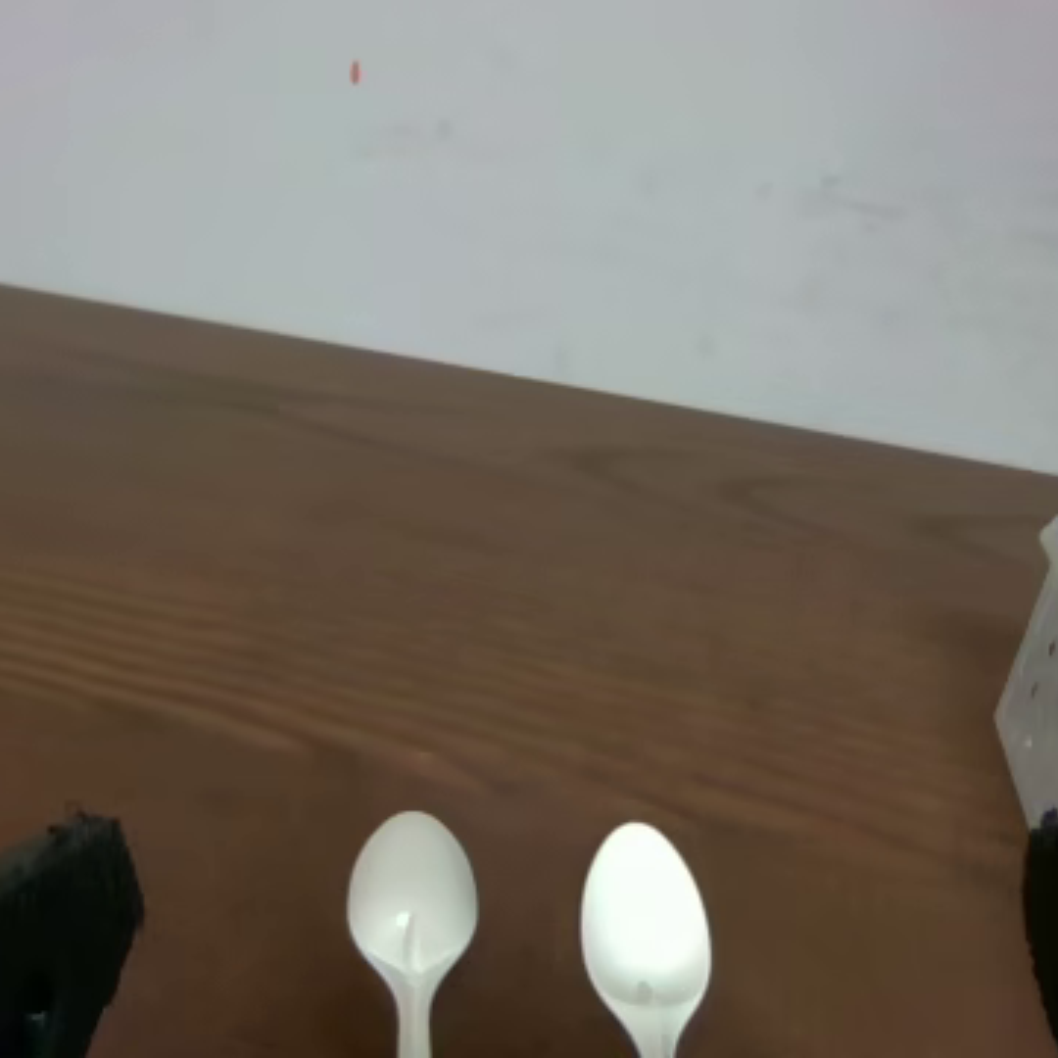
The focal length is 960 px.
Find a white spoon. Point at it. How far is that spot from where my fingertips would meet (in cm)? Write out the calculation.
Where the fingertips would meet: pixel (557, 869), depth ~ 9.5 cm
White spoon: pixel (415, 886), depth ~ 27.9 cm
Ahead = object depth - fingertip depth = 27.9 - 9.5 = 18.4 cm
Right of the fingertips ~ -4.3 cm
Down from the fingertips ~ 7.0 cm
Total distance = sqrt(ahead**2 + right**2 + down**2) = sqrt(18.4**2 + (-4.3)**2 + 7.0**2) = 20.2 cm
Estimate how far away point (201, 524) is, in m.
0.433
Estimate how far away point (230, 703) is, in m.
0.342
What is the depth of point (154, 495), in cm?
44.9
